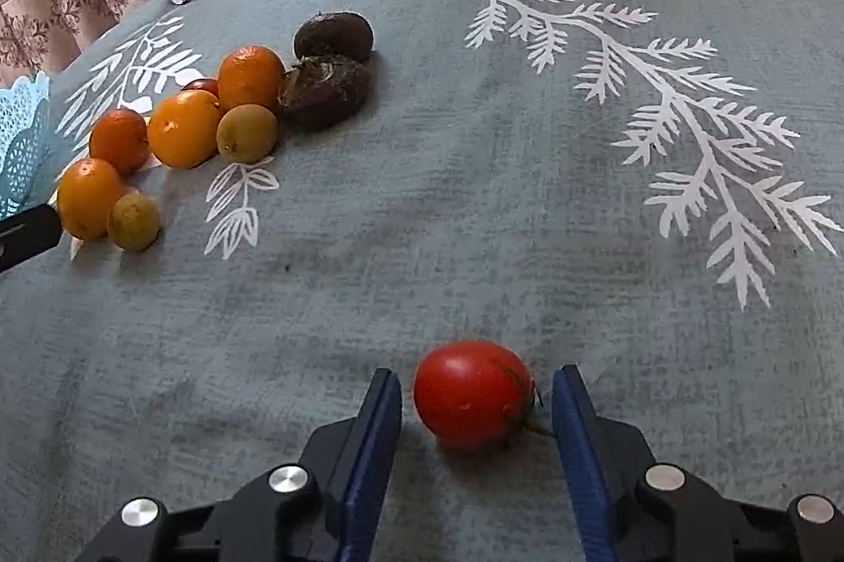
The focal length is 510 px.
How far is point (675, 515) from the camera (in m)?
0.065
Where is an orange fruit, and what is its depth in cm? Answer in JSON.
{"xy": [183, 124], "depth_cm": 20.8}
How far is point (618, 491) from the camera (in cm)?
7.3
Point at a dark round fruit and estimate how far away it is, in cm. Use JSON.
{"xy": [326, 35], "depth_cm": 22.4}
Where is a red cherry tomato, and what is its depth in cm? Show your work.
Location: (469, 391)
Opposite edges: (417, 410), (529, 374)
Span in pixels = sqrt((529 - 417)^2 + (410 - 374)^2) = 118 px
Real span ≈ 2.7 cm
Distance = focal length * real span / span in pixels = 510 * 2.7 / 118 = 11.7 cm
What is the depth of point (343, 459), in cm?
8.4
